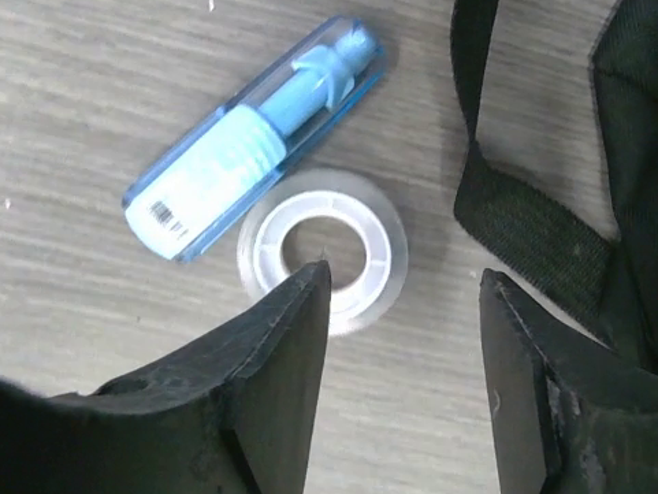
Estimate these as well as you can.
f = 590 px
Should a person facing the camera turn right to look at the black webbing strap located at column 520, row 225?
no
If the arm picks up the tape roll located at column 323, row 192 and sets it down on the black webbing strap located at column 520, row 225, is its sideways motion in the image rightward?
yes
